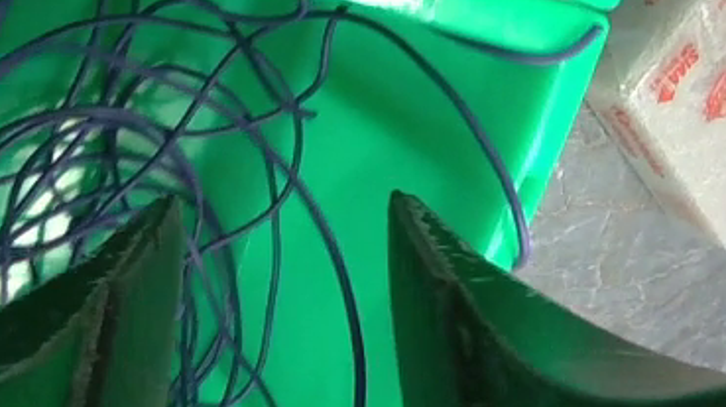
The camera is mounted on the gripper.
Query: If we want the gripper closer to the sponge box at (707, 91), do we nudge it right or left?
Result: right
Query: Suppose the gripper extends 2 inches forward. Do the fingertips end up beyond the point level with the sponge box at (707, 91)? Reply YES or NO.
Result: NO
